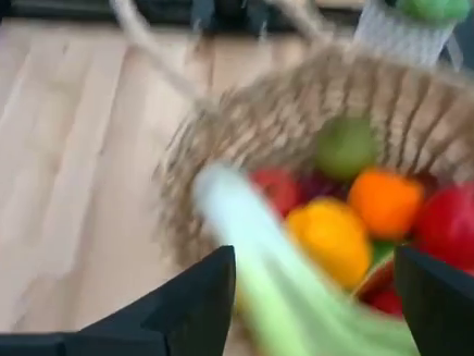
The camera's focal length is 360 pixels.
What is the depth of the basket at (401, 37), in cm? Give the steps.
Real size ≈ 12.5 cm
Edges: (359, 19), (442, 46)
Apparent size = sqrt((442 - 359)^2 + (46 - 19)^2) = 87 px
Depth = focal length * real size / apparent size = 360 * 12.5 / 87 = 51.7 cm
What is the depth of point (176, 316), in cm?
6.4
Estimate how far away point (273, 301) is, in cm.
21.5
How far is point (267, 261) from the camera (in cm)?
23.7
